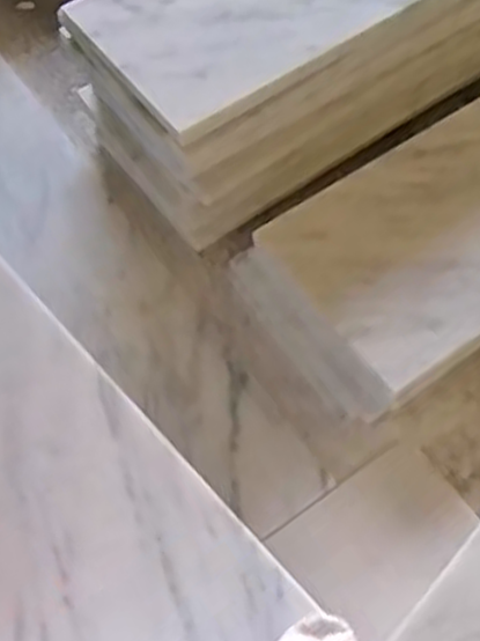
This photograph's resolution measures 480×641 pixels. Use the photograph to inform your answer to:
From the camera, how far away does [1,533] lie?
426 millimetres

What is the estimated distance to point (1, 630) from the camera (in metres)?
0.404

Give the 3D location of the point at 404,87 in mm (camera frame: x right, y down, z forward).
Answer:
(135, -191, 713)

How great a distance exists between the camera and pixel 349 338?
23.81 inches

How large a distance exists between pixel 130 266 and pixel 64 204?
0.293ft

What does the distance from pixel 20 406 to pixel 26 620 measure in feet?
0.348

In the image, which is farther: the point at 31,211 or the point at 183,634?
the point at 31,211

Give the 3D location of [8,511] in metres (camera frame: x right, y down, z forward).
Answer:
(-0.112, 0.091, 0.433)

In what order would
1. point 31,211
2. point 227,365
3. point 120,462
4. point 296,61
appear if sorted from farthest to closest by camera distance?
point 31,211 → point 227,365 → point 296,61 → point 120,462

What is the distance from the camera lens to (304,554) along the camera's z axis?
591 millimetres

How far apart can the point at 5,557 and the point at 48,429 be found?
6.6 cm

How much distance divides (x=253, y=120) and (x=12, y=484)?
0.293 metres

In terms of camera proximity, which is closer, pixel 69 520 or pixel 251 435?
pixel 69 520

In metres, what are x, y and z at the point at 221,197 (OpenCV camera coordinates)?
(-0.014, -0.091, 0.645)

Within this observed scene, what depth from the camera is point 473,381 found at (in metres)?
0.664

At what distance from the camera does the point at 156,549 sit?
1.391 ft

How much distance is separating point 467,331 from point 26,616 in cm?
34.2

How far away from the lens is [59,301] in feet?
2.235

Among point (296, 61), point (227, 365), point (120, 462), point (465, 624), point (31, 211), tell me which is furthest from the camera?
point (31, 211)

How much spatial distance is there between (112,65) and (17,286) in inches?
7.10

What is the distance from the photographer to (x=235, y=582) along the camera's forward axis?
41.8 cm

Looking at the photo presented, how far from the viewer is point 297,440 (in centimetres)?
62.5

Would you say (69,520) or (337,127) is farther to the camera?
(337,127)
